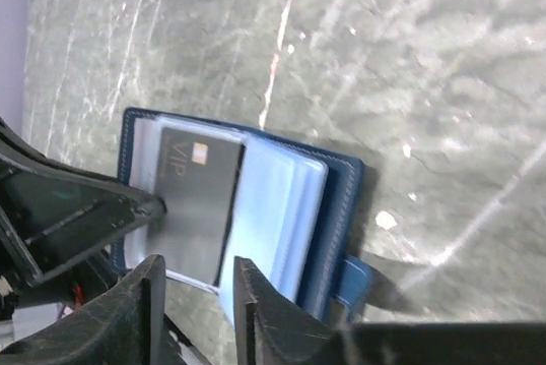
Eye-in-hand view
the black VIP card at pixel (200, 159) distance from lens ... 24.5 cm
length of the black VIP card at pixel (200, 159) ... 8.4 cm
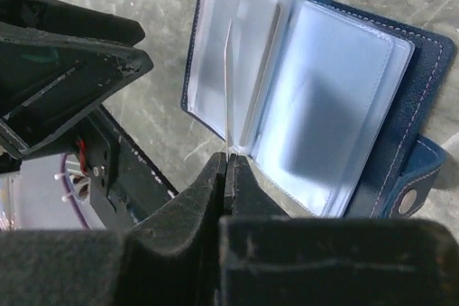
the card holder at pixel (338, 69) distance from lens ... 17.5 cm
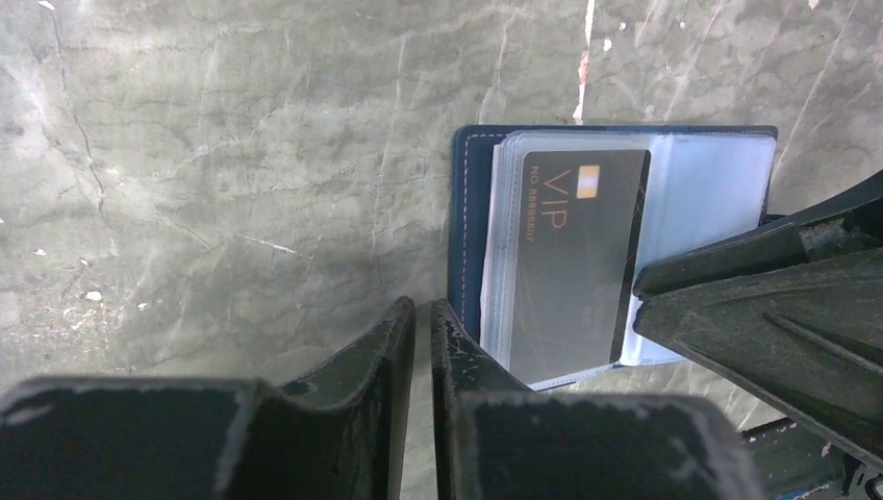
the black VIP card at pixel (583, 186) distance from lens ... 15.2 cm
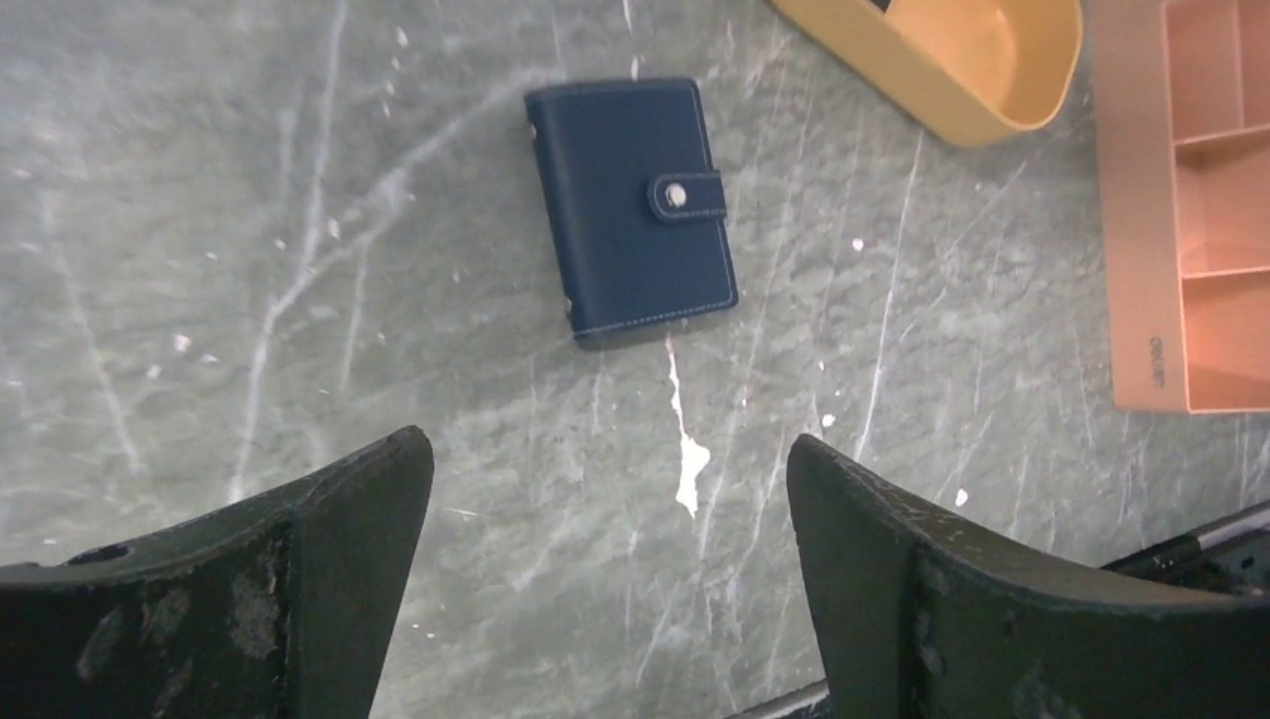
the card holder at pixel (632, 180) distance from lens ... 27.4 cm
